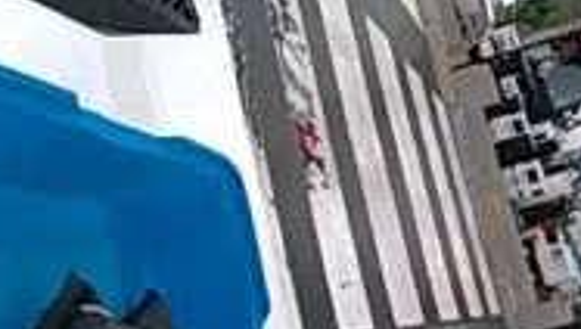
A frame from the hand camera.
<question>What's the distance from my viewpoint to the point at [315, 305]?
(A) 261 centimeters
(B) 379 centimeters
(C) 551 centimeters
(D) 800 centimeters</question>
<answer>(A)</answer>
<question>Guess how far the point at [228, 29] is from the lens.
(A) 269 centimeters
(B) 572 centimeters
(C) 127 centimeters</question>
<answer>(A)</answer>
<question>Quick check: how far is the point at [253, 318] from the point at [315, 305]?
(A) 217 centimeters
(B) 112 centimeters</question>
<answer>(A)</answer>
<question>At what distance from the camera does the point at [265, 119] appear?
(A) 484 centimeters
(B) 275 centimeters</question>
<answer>(B)</answer>
